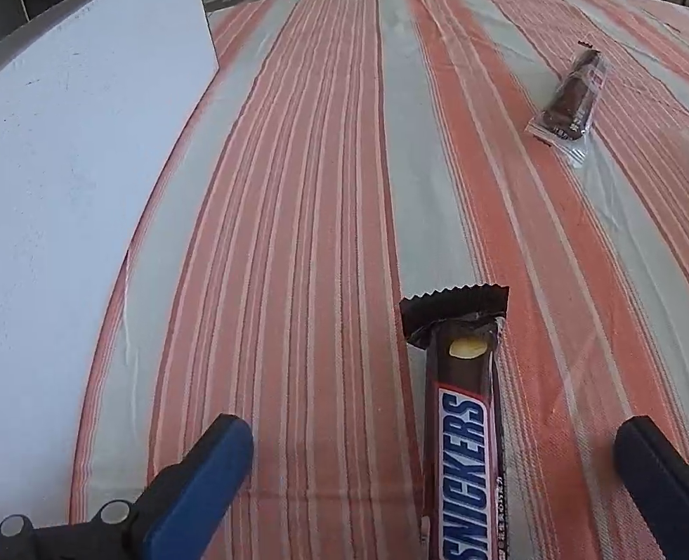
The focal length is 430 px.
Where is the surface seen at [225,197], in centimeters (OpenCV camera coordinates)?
(-5.5, -3.7, 19.0)

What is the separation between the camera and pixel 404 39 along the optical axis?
0.279 m

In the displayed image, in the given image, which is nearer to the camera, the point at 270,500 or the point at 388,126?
the point at 270,500

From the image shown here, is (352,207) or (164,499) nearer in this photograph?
(164,499)

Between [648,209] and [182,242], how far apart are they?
0.656 feet

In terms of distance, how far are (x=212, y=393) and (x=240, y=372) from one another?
0.038 ft

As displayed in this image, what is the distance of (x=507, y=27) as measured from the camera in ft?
0.930

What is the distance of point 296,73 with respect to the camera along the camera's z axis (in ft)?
0.867

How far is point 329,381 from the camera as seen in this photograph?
12.8 centimetres

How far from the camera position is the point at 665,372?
107mm

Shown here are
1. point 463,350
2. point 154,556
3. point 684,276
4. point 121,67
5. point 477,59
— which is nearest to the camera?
point 154,556

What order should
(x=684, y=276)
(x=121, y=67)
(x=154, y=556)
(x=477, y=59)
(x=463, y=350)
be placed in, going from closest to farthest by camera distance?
(x=154, y=556)
(x=463, y=350)
(x=684, y=276)
(x=121, y=67)
(x=477, y=59)

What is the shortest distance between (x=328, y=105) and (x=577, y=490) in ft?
0.712

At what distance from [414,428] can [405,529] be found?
0.094ft

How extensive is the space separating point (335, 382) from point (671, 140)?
8.40 inches

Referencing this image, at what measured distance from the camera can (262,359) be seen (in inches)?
5.36

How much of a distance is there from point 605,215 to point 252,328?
0.142m

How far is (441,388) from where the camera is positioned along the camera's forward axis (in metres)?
0.100

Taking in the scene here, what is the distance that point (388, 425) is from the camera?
0.116m

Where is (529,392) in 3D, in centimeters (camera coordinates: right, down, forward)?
(5.2, 3.3, 11.4)

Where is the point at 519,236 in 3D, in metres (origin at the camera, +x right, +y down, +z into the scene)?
(0.064, -0.017, 0.150)

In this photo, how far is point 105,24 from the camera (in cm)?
14.7

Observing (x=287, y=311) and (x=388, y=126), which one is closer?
(x=287, y=311)
